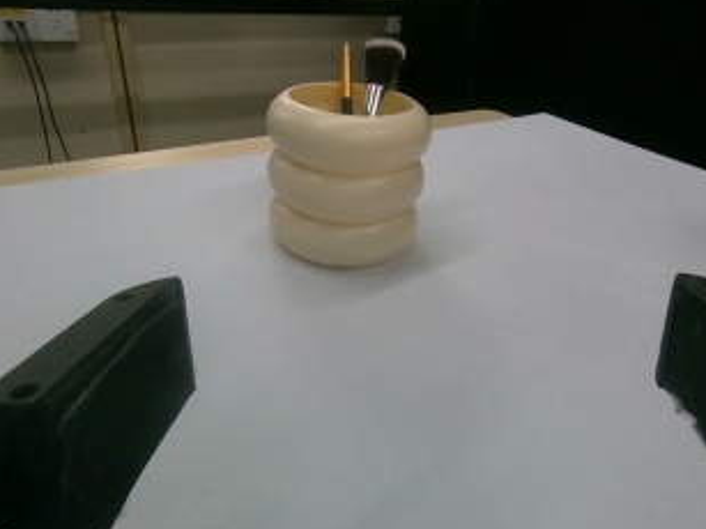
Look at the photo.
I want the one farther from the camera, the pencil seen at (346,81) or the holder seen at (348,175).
The pencil.
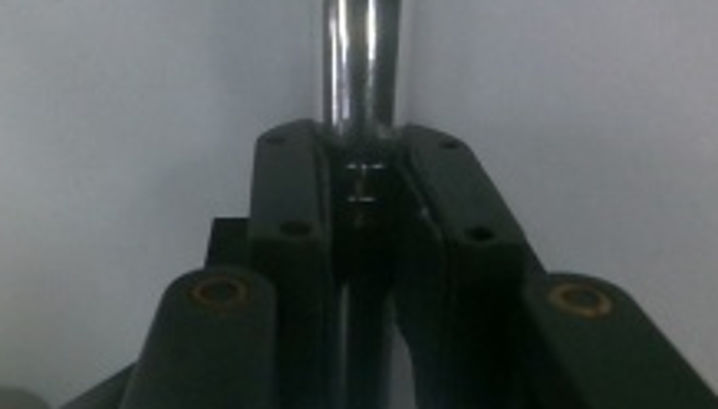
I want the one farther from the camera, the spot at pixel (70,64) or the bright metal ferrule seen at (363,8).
The spot at pixel (70,64).
